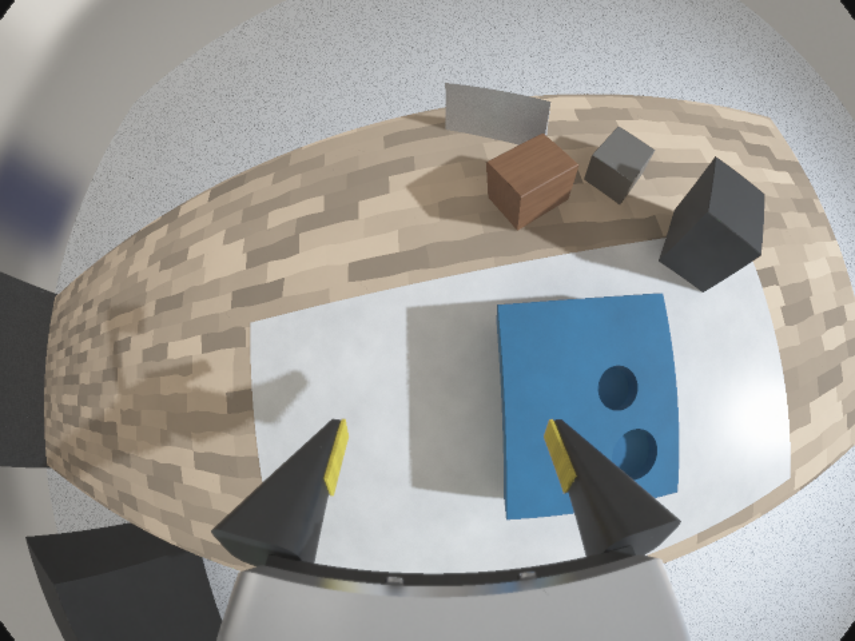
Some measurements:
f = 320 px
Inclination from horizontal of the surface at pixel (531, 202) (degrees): 90
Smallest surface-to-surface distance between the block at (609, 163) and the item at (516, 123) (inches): 2.2
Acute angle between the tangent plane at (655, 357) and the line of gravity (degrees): 90
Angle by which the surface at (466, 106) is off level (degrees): 69
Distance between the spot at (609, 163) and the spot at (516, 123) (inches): 4.2
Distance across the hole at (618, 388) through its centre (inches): 1.2
